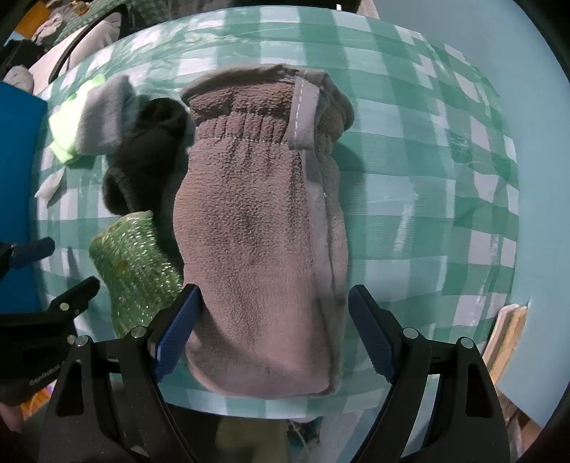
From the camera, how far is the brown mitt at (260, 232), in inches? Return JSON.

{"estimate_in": 3.9}

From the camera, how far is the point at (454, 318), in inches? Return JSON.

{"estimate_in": 5.4}

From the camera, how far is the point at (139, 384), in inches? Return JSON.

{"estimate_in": 1.7}

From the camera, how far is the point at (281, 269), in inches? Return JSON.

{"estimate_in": 3.9}

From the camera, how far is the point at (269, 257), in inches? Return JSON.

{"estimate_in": 4.0}

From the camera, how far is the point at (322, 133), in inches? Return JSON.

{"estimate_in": 4.0}

